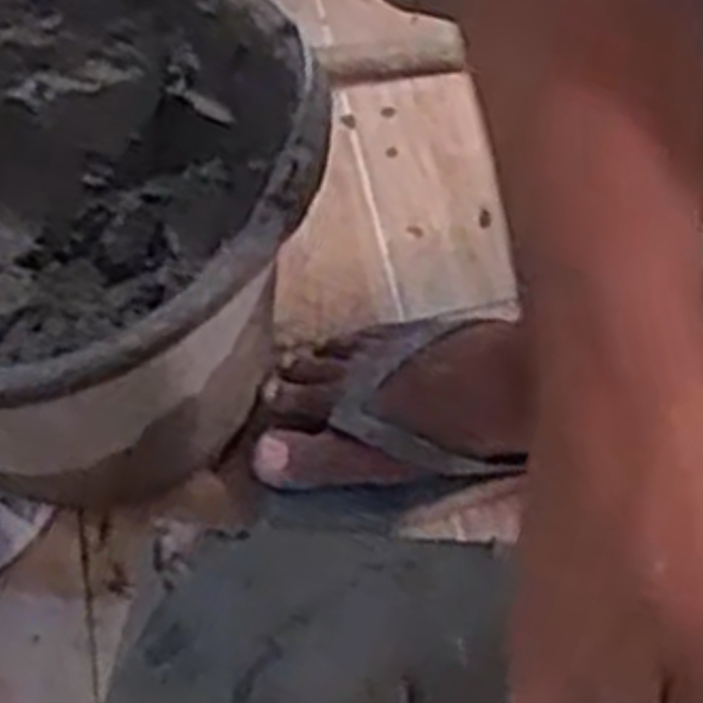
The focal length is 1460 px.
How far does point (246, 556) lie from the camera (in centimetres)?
49.9

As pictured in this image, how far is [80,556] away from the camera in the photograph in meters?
0.813

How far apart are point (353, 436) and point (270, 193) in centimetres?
16.8

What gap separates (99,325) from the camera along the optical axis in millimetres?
896

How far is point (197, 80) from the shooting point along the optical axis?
2.721 ft

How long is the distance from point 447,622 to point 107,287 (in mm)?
476

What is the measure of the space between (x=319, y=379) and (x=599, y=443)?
0.508 metres

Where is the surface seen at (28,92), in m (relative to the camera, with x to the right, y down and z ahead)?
(-0.179, -0.145, 0.846)

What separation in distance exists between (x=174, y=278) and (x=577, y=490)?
22.27 inches

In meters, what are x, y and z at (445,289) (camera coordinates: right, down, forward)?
(0.057, -0.037, 0.878)

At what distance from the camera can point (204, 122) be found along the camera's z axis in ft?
2.836

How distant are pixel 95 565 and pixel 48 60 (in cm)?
28.1

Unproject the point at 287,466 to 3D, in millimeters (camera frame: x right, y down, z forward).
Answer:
(-33, 62, 785)

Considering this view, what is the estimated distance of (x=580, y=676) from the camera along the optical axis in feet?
1.038

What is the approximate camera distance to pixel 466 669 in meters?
0.461

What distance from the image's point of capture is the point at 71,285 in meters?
0.899

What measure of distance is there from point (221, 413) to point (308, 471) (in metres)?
0.056

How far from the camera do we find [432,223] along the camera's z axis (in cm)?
91.8

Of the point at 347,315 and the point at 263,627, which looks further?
the point at 347,315
